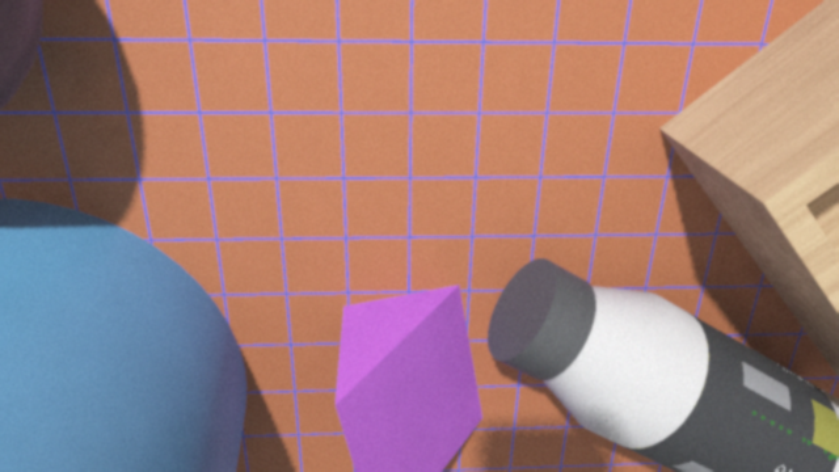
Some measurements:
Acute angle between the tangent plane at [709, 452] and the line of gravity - 82°
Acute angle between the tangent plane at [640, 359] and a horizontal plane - 36°
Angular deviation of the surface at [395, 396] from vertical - 39°
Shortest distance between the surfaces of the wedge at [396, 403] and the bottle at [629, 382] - 1.2 cm
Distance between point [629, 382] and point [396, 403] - 6.1 cm
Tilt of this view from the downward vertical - 26°
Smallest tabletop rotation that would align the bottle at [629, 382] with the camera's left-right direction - 32°
